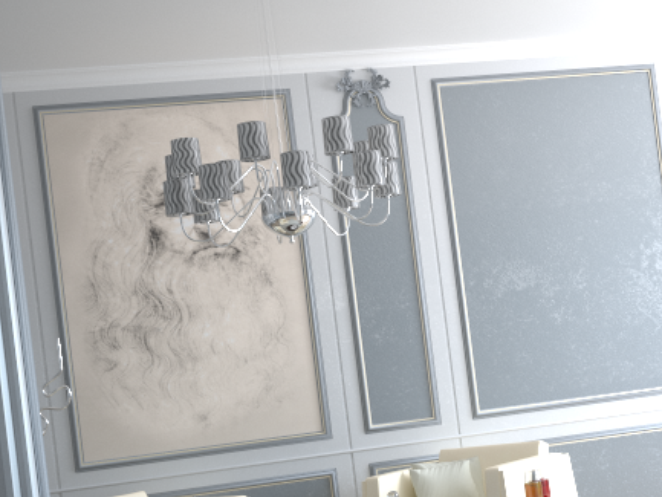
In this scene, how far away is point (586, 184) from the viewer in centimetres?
742

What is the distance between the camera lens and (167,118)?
7133 millimetres

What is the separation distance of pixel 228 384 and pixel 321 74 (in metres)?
1.71

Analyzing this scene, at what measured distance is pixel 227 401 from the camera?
23.0ft

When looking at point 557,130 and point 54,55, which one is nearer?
point 54,55

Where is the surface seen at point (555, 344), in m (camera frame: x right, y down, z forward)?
(1.22, 0.52, 7.29)

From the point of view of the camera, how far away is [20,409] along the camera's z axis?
10.9ft

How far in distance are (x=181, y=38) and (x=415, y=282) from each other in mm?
1734

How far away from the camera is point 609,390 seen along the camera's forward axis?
7303 mm

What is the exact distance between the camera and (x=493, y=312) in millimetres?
7260

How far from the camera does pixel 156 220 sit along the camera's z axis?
23.2ft

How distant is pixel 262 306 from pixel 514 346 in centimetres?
137

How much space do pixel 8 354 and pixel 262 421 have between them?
376cm

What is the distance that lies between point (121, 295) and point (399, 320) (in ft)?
4.70

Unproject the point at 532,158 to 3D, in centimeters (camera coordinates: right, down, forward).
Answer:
(110, -49, 739)

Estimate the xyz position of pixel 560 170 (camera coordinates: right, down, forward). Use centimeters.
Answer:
(126, -43, 740)

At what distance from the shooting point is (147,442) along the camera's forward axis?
6.93m

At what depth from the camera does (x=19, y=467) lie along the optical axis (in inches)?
130

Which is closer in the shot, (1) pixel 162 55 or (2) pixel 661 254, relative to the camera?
(1) pixel 162 55

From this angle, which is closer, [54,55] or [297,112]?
[54,55]

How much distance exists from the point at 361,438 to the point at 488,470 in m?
1.18
